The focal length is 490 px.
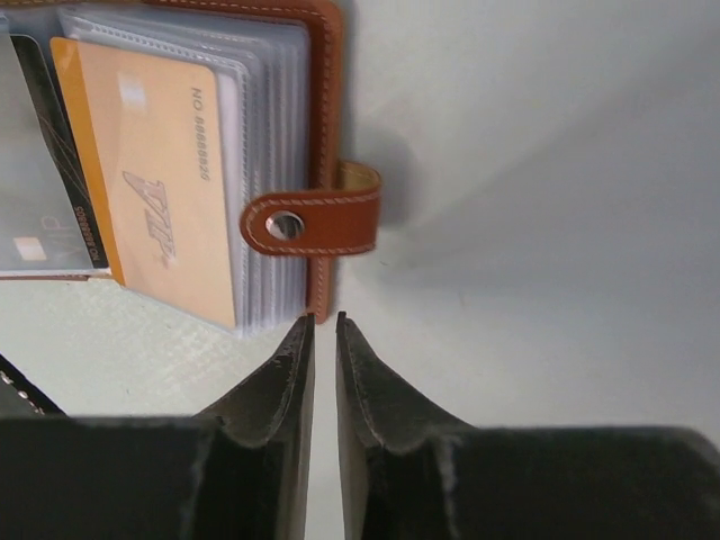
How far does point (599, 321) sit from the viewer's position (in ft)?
0.48

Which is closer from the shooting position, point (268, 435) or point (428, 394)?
point (268, 435)

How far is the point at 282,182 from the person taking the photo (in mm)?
132

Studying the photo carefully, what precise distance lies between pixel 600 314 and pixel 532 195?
0.04 metres

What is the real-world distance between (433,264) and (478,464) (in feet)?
0.40

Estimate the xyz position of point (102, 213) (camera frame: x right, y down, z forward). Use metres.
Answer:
(-0.086, -0.019, 0.156)

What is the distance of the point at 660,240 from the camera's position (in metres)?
0.13

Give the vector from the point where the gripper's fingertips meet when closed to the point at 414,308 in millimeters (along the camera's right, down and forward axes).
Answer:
(29, -4, 14)

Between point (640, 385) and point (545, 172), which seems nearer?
point (545, 172)

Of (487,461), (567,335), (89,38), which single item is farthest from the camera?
(567,335)

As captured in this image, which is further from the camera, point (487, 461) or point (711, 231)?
point (711, 231)

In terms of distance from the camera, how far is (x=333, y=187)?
141mm

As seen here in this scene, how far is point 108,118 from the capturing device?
13.2 centimetres

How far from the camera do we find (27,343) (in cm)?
24.8

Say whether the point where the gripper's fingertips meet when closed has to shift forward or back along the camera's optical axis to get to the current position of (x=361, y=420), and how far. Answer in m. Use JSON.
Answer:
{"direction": "back", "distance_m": 0.075}

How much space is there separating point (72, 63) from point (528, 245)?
135 millimetres

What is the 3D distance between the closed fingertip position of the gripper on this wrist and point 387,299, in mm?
26

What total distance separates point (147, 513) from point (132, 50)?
122 millimetres

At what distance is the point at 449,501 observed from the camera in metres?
0.03

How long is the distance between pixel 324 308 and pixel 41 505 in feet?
0.46

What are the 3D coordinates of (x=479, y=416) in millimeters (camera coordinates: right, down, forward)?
(44, 54, 181)

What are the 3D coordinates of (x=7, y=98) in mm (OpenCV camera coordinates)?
(-101, -49, 131)

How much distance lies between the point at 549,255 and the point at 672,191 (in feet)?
0.11

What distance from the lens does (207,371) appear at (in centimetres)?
21.4

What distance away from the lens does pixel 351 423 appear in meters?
0.07

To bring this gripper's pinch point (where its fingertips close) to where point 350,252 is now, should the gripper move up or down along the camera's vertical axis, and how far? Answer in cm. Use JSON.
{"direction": "up", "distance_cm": 2.2}

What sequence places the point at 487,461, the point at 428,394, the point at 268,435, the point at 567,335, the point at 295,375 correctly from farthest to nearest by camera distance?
the point at 428,394, the point at 567,335, the point at 295,375, the point at 268,435, the point at 487,461
